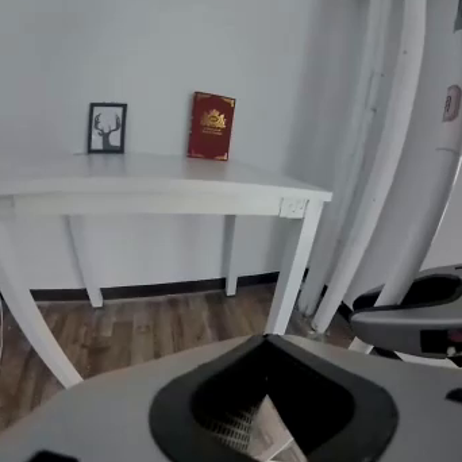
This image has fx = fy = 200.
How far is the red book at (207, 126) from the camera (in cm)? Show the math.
Physical span ~ 16.6 cm
Opposite edges: (190, 124), (231, 129)
Span in pixels = sqrt((231 - 190)**2 + (129 - 124)**2) = 41 px
Distance from the camera = focal length * physical span / span in pixels = 200 * 16.6 / 41 = 81.0 cm
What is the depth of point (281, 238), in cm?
119.8
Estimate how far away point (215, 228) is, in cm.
99.9
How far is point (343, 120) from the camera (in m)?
1.057
